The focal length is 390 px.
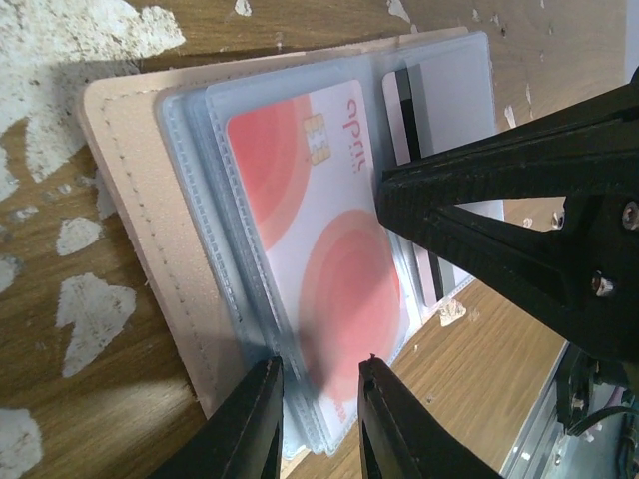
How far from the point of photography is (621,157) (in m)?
0.082

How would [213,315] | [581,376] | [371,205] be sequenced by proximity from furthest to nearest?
[581,376] > [371,205] > [213,315]

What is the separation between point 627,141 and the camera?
3.36 inches

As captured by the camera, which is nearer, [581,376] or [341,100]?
[341,100]

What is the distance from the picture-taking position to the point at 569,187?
91 mm

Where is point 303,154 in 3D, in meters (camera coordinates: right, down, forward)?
(-0.004, -0.021, 0.092)

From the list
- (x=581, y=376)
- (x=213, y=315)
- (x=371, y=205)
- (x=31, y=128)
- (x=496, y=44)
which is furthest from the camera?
(x=581, y=376)

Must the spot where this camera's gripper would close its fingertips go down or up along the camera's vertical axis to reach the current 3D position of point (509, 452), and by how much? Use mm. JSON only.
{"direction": "down", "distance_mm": 104}

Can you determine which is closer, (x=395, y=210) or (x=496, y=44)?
(x=395, y=210)

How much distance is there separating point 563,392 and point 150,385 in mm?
363

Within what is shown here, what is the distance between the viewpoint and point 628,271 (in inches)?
3.74

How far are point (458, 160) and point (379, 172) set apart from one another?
2.3 centimetres

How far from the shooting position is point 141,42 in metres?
0.075

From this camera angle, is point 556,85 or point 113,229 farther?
point 556,85

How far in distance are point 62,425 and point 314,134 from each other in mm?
79

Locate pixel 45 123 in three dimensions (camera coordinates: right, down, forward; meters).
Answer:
(-0.046, -0.020, 0.065)

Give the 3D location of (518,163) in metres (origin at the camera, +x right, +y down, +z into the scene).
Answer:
(0.049, -0.020, 0.096)

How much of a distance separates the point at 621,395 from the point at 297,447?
51.3cm

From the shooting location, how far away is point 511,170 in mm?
96

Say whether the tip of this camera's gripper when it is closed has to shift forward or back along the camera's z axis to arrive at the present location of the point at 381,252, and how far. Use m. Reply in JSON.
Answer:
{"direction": "forward", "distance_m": 0.027}

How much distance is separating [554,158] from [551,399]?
0.311 meters

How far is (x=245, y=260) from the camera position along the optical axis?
0.085m

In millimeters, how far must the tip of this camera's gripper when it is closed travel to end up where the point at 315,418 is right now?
13

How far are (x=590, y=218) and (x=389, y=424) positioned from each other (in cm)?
9.0

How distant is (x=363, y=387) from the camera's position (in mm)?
88

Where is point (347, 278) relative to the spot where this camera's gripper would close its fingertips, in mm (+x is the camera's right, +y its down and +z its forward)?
(8, -24, 14)

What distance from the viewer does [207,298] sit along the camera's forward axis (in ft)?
0.271
